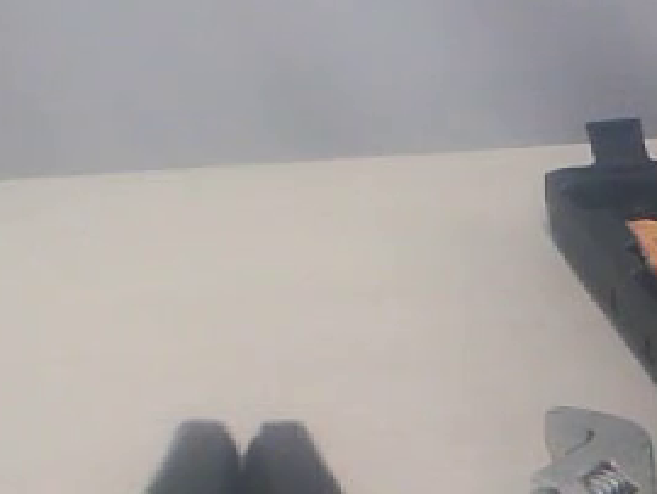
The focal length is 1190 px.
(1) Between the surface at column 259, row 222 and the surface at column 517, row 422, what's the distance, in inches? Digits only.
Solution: 6.8
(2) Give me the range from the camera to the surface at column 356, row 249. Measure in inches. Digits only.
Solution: 20.7
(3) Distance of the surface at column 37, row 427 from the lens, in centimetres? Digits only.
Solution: 45.8
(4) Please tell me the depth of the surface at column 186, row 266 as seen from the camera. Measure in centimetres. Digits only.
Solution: 52.5
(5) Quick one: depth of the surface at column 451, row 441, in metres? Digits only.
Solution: 0.424
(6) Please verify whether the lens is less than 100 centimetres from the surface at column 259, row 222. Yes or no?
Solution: yes
